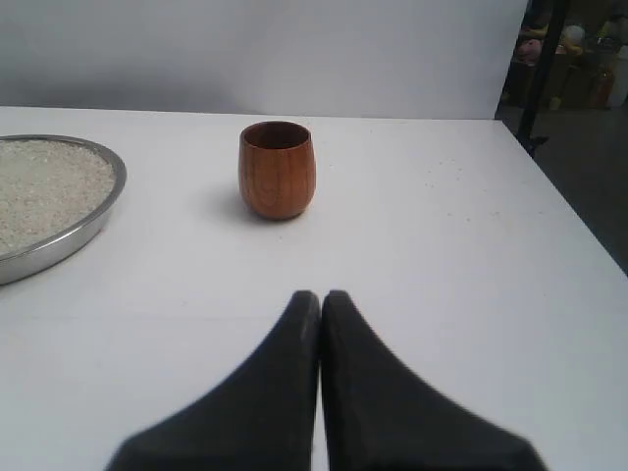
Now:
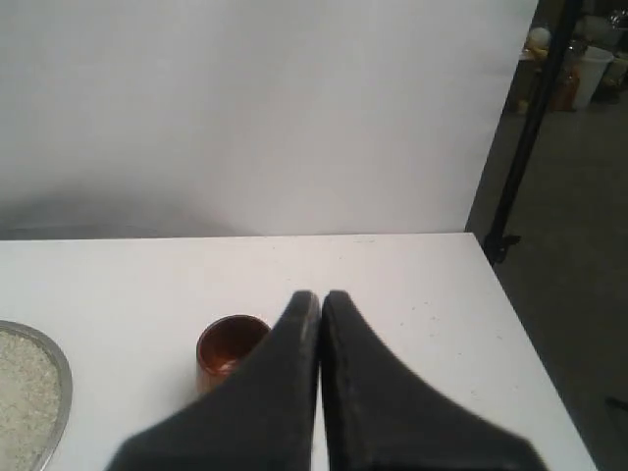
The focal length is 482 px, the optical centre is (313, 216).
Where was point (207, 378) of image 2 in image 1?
[251, 152]
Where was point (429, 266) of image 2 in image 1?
[459, 141]
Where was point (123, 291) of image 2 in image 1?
[169, 142]
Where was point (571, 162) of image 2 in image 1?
[605, 154]
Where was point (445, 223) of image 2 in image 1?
[474, 112]
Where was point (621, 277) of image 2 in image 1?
out of view
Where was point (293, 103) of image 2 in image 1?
out of view
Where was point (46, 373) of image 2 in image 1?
[102, 168]
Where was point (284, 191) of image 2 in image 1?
[320, 72]
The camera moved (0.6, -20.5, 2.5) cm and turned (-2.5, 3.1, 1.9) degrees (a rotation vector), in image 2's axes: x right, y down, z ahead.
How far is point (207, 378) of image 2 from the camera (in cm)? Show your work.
Same point in image 1: (251, 152)
Lens distortion: small
Corrected for the turn = (251, 152) rotated by (2.5, -3.1, -1.9) degrees = (221, 132)
Parallax in y = 132 − 378 = -246 px
Pixels from centre = 132 − 216 = -84 px
Depth = (focal length × move down − pixels from centre × move ahead) / parallax = (482 × (-20.5) − (-84) × 2.5) / (-246) = (-9881 − (-210)) / (-246) = -9671 / (-246) = 39.3 cm
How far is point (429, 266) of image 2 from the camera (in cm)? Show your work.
Same point in image 1: (459, 141)
Lens distortion: small
Corrected for the turn = (459, 141) rotated by (2.5, -3.1, -1.9) degrees = (429, 116)
Parallax in y = 116 − 266 = -150 px
Pixels from centre = 116 − 216 = -100 px
Depth = (focal length × move down − pixels from centre × move ahead) / parallax = (482 × (-20.5) − (-100) × 2.5) / (-150) = (-9881 − (-250)) / (-150) = -9631 / (-150) = 64.2 cm
